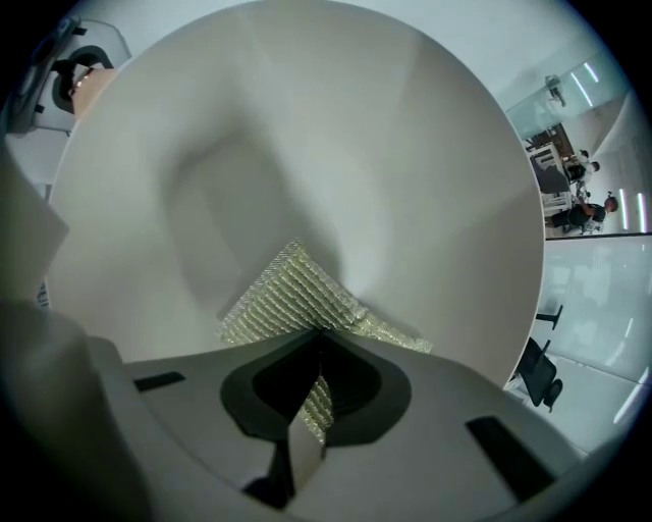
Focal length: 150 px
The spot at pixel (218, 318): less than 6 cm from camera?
No.
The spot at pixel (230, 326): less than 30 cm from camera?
Yes.
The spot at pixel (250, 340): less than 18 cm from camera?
Yes.
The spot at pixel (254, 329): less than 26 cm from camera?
Yes.
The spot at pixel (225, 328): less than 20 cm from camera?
Yes.
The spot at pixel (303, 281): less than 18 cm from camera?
Yes.
